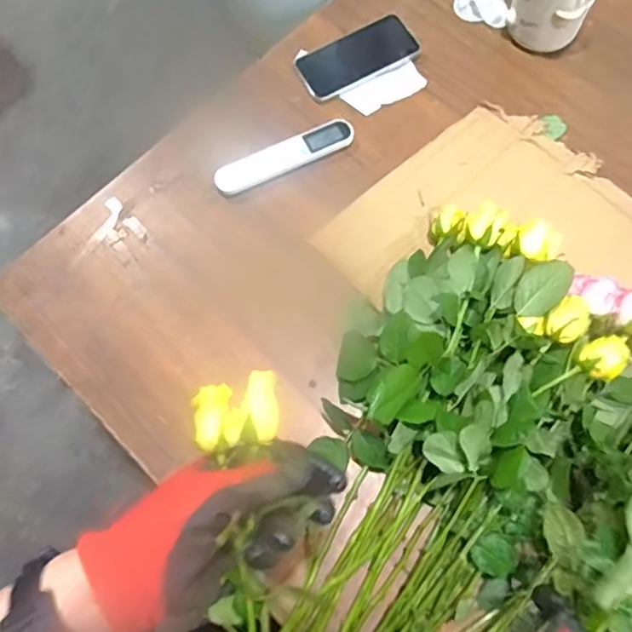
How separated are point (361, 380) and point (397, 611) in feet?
0.708

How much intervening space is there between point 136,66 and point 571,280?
1500 millimetres

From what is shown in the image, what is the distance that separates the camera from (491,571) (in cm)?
52.1

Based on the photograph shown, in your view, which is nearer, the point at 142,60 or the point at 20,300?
the point at 20,300

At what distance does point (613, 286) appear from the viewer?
55.7 cm

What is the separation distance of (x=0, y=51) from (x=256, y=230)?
59.82 inches

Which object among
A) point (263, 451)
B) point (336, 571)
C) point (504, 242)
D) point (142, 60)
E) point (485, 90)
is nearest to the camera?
point (263, 451)

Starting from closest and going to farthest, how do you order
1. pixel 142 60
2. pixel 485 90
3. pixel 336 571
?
pixel 336 571, pixel 485 90, pixel 142 60

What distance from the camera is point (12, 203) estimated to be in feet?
5.300

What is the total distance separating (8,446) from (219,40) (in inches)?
46.60

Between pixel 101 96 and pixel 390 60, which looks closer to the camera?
pixel 390 60

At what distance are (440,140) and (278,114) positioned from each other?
208 millimetres

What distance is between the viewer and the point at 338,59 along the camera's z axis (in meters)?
0.783

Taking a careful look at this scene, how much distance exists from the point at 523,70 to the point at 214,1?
1113 millimetres

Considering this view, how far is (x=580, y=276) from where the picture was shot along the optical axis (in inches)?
22.88

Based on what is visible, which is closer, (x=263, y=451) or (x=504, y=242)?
(x=263, y=451)

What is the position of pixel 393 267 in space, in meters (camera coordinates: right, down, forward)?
(0.086, -0.054, 0.635)

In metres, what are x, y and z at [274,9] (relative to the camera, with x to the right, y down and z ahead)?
(-0.111, -0.823, 1.554)

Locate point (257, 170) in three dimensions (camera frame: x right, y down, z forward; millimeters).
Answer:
(-72, -178, 709)

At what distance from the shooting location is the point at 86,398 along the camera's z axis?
0.621 m

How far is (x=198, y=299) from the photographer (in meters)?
0.661

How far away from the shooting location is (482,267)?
0.593 meters

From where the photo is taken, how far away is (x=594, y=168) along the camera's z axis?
0.704 meters
